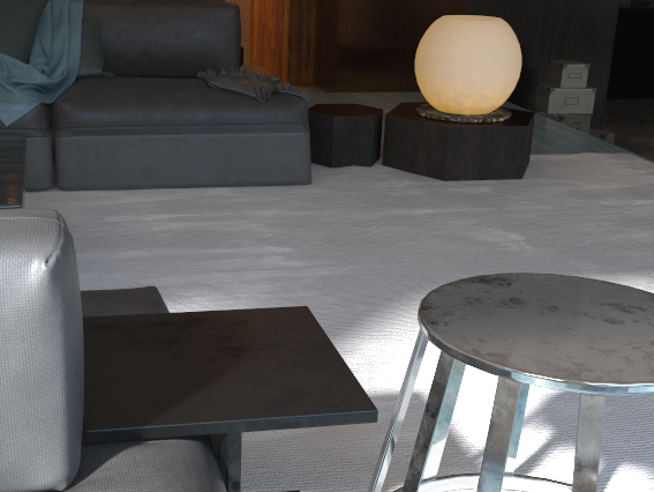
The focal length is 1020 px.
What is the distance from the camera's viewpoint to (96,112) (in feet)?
13.0

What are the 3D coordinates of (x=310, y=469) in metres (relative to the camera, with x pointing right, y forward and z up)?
(-0.03, 2.04, -0.45)

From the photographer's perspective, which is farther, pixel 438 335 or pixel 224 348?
pixel 224 348

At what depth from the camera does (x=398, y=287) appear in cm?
311

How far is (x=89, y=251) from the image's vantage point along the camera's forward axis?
3.28m

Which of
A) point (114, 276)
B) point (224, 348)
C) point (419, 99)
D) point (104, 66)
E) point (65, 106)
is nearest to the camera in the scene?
point (224, 348)

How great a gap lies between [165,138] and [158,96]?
169mm

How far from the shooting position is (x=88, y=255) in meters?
3.24

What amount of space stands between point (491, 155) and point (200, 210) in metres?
1.35

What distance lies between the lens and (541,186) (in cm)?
439

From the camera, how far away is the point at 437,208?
398 centimetres

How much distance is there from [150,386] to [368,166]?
3.21 meters

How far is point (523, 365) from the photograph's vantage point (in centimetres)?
140

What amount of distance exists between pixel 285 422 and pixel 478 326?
13.0 inches

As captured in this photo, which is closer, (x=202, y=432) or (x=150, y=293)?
(x=202, y=432)

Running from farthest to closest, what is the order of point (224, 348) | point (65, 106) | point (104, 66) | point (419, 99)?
point (419, 99), point (104, 66), point (65, 106), point (224, 348)

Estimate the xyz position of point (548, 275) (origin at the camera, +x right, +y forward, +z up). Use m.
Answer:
(0.38, 1.78, -0.05)

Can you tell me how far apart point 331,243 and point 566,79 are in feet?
10.2

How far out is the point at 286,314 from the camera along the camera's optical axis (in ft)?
5.85

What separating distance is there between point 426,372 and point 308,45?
7.70m

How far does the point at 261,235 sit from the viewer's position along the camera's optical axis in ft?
11.7

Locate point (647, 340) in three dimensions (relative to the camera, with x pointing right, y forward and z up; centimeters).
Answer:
(46, 151, -14)

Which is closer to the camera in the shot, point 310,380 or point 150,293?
point 310,380
